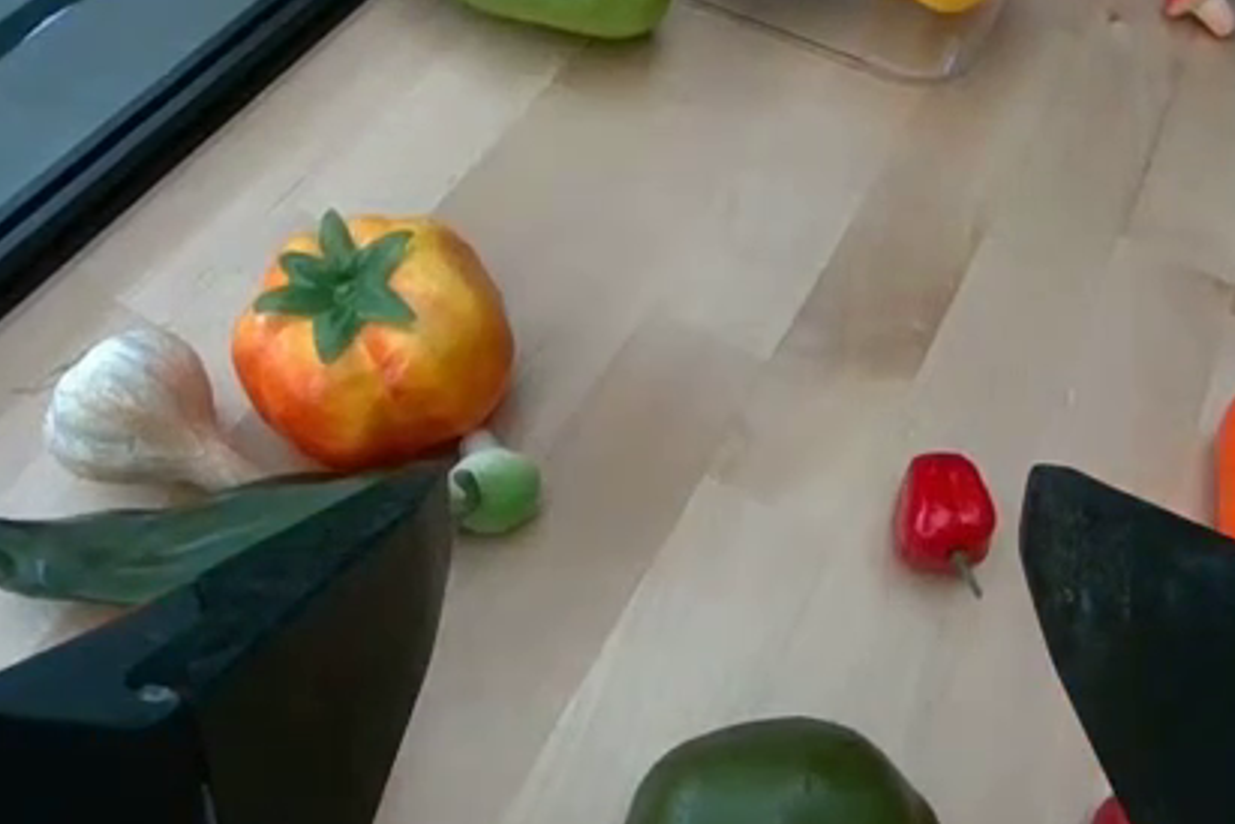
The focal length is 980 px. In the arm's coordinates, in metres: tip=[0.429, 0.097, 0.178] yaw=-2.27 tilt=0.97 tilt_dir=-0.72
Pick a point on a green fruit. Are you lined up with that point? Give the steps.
Green fruit: at (773, 795)
Where the gripper would land if lowered vertically: (682, 782)
Gap right in the image ≈ 0.021 m
Gap up in the image ≈ -0.005 m
Image right, in the arm's axes = (cos(yaw), sin(yaw)) = (cos(-2.27), sin(-2.27)) = (-0.644, -0.765)
Image up, in the arm's axes = (-sin(yaw), cos(yaw)) = (0.765, -0.644)
Move = gap right × image right + gap up × image up = 0.021 × (-0.644, -0.765) + (-0.005) × (0.765, -0.644) = (-0.017, -0.013) m
Goal = tip + move = (0.429, 0.097) + (-0.017, -0.013) = (0.412, 0.084) m
Distance to move = √((-0.017)² + (-0.013)²) = 0.021 m
Lined up (within 0.02 m)? 0.021 ≥ 0.02, so no
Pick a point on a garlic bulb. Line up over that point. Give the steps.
Garlic bulb: at (130, 431)
Where the gripper would land if lowered vertically: (682, 782)
Gap right in the image ≈ -0.160 m
Gap up in the image ≈ 0.092 m
Image right, in the arm's axes = (cos(yaw), sin(yaw)) = (cos(-2.27), sin(-2.27)) = (-0.644, -0.765)
Image up, in the arm's axes = (-sin(yaw), cos(yaw)) = (0.765, -0.644)
Move = gap right × image right + gap up × image up = -0.160 × (-0.644, -0.765) + 0.092 × (0.765, -0.644) = (0.173, 0.063) m
Goal = tip + move = (0.429, 0.097) + (0.173, 0.063) = (0.602, 0.160) m
Distance to move = √(0.173² + 0.063²) = 0.184 m
Lined up before the move (within 0.02 m)? 0.184 ≥ 0.02, so no
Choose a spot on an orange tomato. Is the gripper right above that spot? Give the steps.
Orange tomato: at (371, 347)
Where the gripper would land if lowered vertically: (682, 782)
Gap right in the image ≈ -0.087 m
Gap up in the image ≈ 0.106 m
Image right, in the arm's axes = (cos(yaw), sin(yaw)) = (cos(-2.27), sin(-2.27)) = (-0.644, -0.765)
Image up, in the arm's axes = (-sin(yaw), cos(yaw)) = (0.765, -0.644)
Move = gap right × image right + gap up × image up = -0.087 × (-0.644, -0.765) + 0.106 × (0.765, -0.644) = (0.137, -0.002) m
Goal = tip + move = (0.429, 0.097) + (0.137, -0.002) = (0.566, 0.095) m
Distance to move = √(0.137² + (-0.002)²) = 0.137 m
Lined up (within 0.02 m)? 0.137 ≥ 0.02, so no
